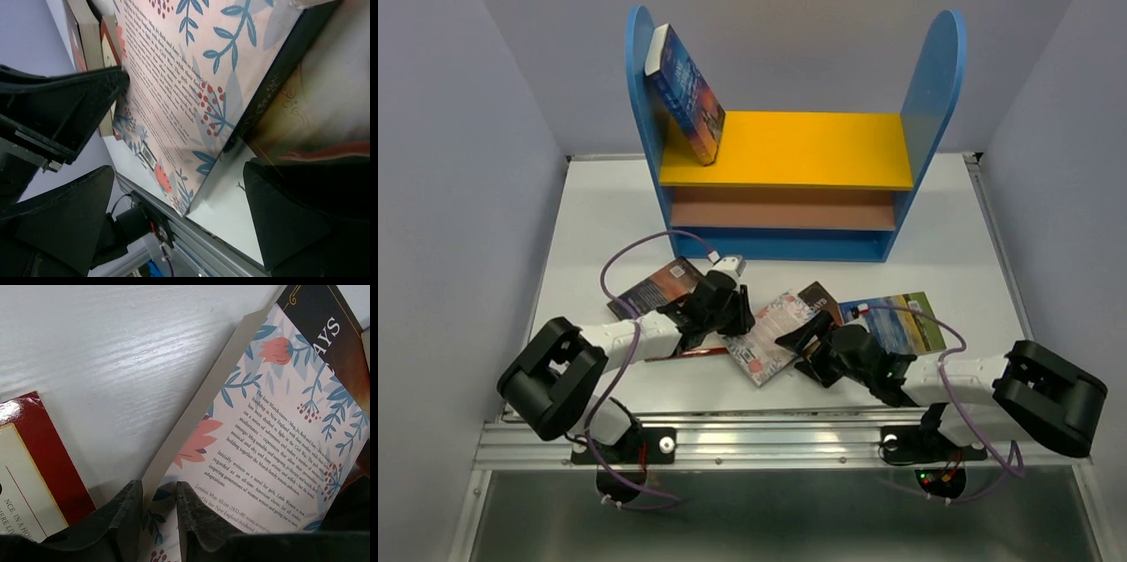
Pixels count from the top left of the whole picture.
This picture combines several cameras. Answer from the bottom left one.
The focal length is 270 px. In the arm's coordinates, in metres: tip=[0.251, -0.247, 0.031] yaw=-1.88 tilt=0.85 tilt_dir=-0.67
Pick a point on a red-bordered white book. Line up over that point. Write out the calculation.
Red-bordered white book: at (8, 480)
Spot straight below the gripper: (158, 486)
Gap right in the image ≈ -0.074 m
Gap up in the image ≈ 0.007 m
Image right, in the arm's axes = (cos(yaw), sin(yaw)) = (cos(-1.88), sin(-1.88)) = (-0.304, -0.953)
Image up, in the arm's axes = (-sin(yaw), cos(yaw)) = (0.953, -0.304)
Move = gap right × image right + gap up × image up = -0.074 × (-0.304, -0.953) + 0.007 × (0.953, -0.304) = (0.029, 0.068) m
New position = tip + move = (0.251, -0.247) + (0.029, 0.068) = (0.280, -0.179) m
Length of the move = √(0.029² + 0.068²) = 0.074 m
Lined up before moving (within 0.02 m)? 0.074 ≥ 0.02, so no
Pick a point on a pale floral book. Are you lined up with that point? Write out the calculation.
Pale floral book: at (279, 438)
Spot straight below the gripper: (158, 486)
Gap right in the image ≈ 0.074 m
Gap up in the image ≈ 0.025 m
Image right, in the arm's axes = (cos(yaw), sin(yaw)) = (cos(-1.88), sin(-1.88)) = (-0.304, -0.953)
Image up, in the arm's axes = (-sin(yaw), cos(yaw)) = (0.953, -0.304)
Move = gap right × image right + gap up × image up = 0.074 × (-0.304, -0.953) + 0.025 × (0.953, -0.304) = (0.001, -0.078) m
New position = tip + move = (0.251, -0.247) + (0.001, -0.078) = (0.252, -0.325) m
Length of the move = √(0.001² + (-0.078)²) = 0.078 m
Lined up (within 0.02 m)? 0.078 ≥ 0.02, so no
